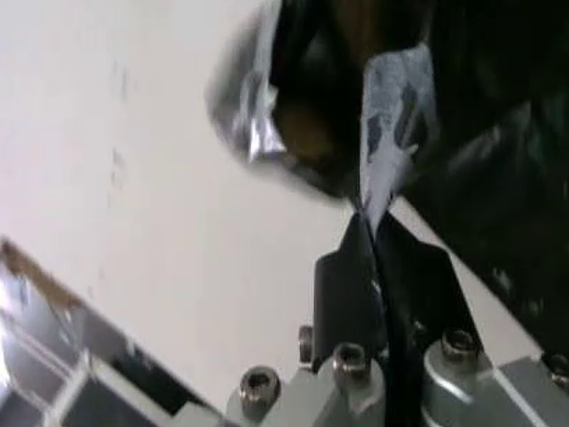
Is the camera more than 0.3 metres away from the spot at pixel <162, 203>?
yes

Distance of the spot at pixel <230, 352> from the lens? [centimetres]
roughly 66.1 centimetres

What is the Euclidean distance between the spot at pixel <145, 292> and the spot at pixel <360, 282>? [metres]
roughly 0.603 metres

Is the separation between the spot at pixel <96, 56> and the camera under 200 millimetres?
no

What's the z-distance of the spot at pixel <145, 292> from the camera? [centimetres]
roughly 67.2 centimetres

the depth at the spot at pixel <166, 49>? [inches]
roughly 15.8 inches

